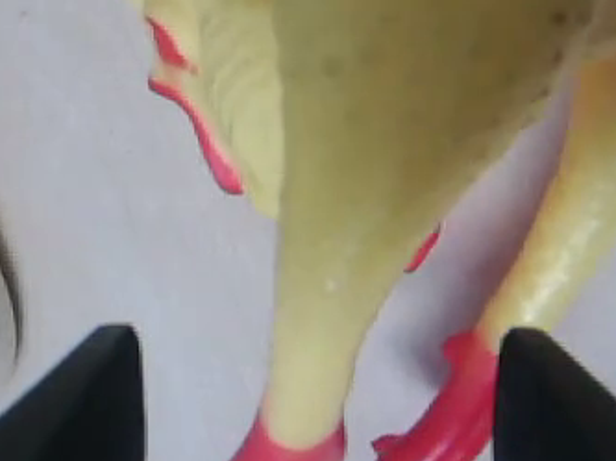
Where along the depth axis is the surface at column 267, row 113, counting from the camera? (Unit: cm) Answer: 17
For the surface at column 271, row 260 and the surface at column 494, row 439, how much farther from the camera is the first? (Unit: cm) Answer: 10
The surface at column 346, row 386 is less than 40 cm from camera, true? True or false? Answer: true
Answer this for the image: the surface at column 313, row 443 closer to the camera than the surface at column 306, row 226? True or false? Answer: false
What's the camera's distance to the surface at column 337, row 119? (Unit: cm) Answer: 11
